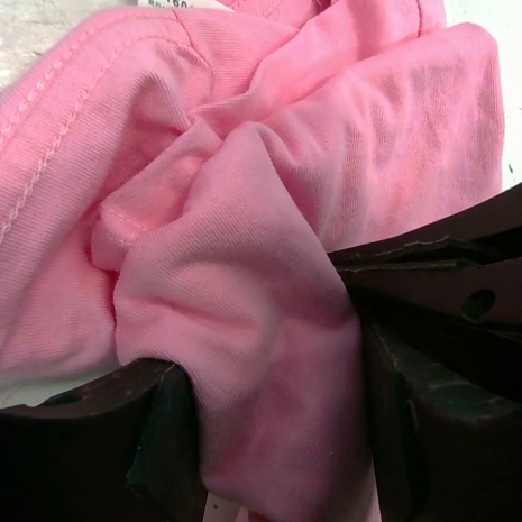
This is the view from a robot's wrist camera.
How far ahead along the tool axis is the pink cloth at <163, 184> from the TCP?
approx. 0.7cm
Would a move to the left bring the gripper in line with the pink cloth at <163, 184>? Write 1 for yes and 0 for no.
1
